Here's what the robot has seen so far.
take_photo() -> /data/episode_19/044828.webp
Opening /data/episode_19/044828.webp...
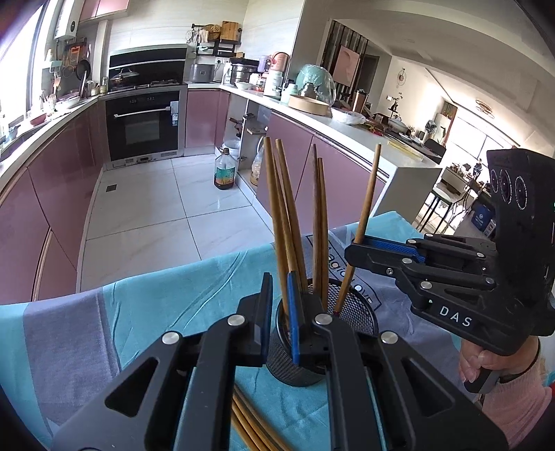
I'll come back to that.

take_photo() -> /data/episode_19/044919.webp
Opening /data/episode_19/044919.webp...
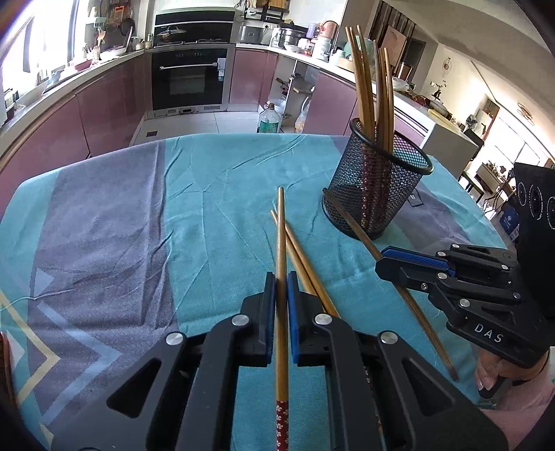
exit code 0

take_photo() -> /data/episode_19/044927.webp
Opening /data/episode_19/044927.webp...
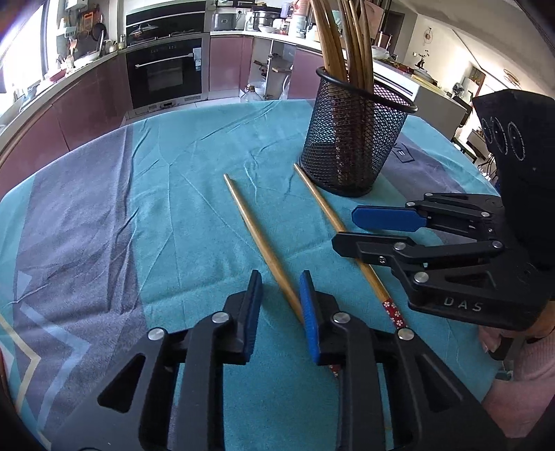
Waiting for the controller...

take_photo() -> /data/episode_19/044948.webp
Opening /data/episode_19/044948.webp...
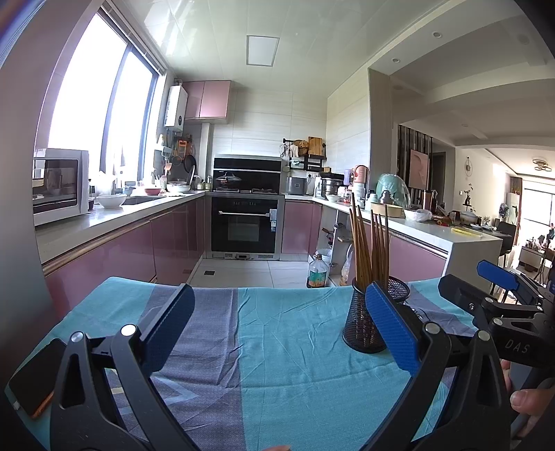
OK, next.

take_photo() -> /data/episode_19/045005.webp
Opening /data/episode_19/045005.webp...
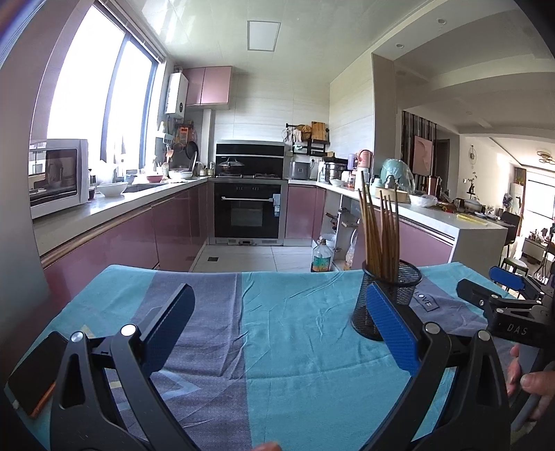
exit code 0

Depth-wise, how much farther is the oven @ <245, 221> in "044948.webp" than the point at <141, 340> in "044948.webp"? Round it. 2.4 meters
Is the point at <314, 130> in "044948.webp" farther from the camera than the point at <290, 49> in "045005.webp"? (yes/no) Yes
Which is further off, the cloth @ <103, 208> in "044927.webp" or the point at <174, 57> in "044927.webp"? The point at <174, 57> in "044927.webp"
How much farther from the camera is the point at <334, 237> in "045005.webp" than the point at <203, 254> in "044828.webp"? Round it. 0.8 meters
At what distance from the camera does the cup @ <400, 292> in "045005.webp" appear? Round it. 0.2 meters
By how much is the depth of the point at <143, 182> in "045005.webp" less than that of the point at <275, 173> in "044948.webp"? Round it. 1.3 meters
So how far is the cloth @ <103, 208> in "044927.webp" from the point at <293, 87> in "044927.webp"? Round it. 1.3 meters
